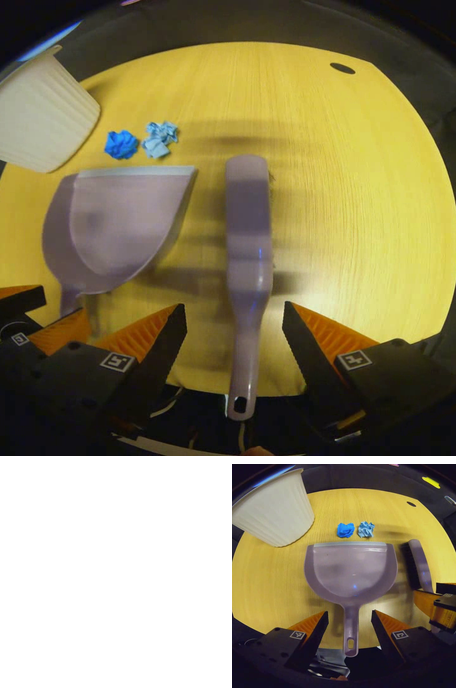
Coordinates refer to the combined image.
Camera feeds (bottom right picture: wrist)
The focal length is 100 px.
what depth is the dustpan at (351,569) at Approximately 24.5 centimeters.
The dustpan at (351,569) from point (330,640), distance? Approximately 22.8 centimeters.
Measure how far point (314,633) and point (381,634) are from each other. Approximately 7.5 centimeters.
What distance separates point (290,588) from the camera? Approximately 24.7 centimeters.
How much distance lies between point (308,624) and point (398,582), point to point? Approximately 24.7 centimeters.
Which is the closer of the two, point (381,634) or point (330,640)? Point (381,634).
